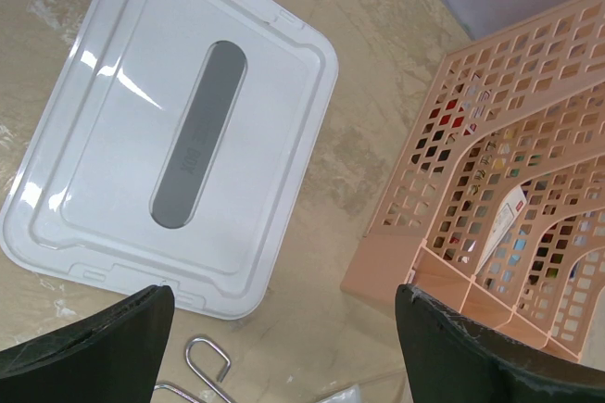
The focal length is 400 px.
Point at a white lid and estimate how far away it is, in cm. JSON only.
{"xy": [208, 69], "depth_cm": 34.0}
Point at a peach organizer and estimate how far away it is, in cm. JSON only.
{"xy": [571, 87], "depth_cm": 31.6}
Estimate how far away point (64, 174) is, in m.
0.294
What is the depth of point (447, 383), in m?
0.096
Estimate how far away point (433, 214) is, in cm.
36.9
